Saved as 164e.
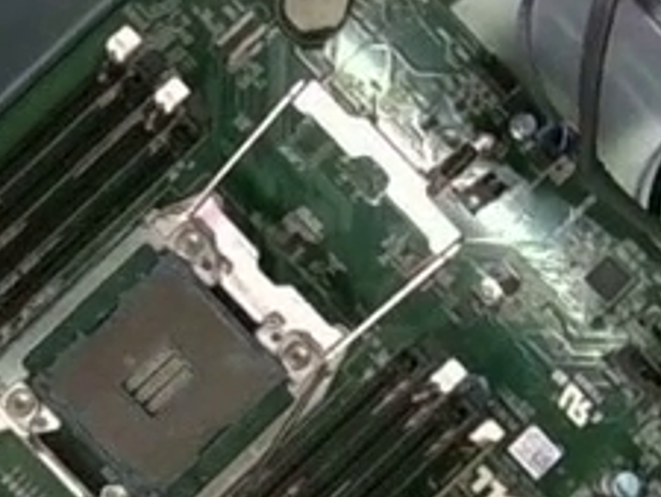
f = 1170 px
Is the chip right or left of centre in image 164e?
left
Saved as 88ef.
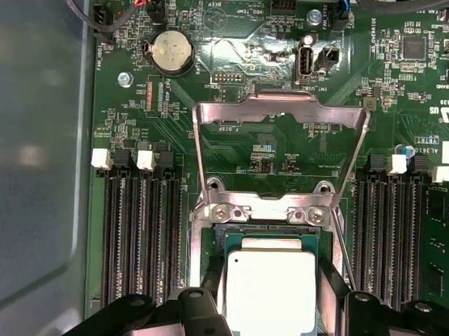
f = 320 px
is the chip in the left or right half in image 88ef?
right
